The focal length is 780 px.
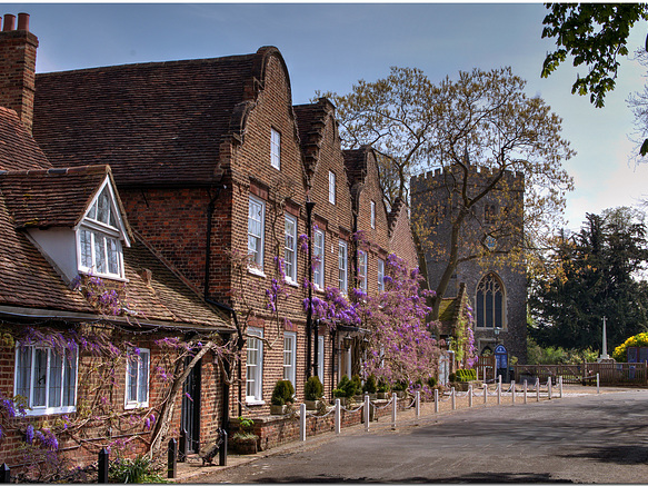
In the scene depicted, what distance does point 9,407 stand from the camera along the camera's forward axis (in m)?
10.9

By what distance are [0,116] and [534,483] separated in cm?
1309

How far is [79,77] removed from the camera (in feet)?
72.4

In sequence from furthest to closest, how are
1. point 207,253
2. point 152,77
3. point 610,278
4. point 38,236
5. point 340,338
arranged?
point 610,278 → point 340,338 → point 152,77 → point 207,253 → point 38,236

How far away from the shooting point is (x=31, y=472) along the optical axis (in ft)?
37.5

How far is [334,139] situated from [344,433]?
396 inches

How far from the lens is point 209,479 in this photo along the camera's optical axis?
43.2 ft

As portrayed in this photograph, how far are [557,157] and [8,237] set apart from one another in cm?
2986

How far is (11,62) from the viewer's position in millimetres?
18037

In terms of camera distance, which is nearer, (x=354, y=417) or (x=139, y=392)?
(x=139, y=392)

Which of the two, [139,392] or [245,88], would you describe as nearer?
[139,392]

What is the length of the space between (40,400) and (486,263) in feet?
104

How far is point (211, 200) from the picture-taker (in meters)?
18.0

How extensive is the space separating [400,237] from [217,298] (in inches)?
699

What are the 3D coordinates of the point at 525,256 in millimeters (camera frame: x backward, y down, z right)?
(-38692, 658, 9925)

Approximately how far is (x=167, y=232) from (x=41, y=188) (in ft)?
14.5

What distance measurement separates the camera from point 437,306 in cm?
4065

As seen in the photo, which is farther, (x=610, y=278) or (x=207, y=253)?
(x=610, y=278)

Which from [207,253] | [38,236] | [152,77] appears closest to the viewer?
[38,236]

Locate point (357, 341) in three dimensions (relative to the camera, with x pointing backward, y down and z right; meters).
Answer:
(-27.61, 3.49, 1.18)

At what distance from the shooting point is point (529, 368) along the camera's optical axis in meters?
53.9

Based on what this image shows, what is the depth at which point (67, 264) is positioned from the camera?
520 inches

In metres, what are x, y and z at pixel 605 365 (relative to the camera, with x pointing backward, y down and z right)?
(-51.72, 8.06, 18.54)
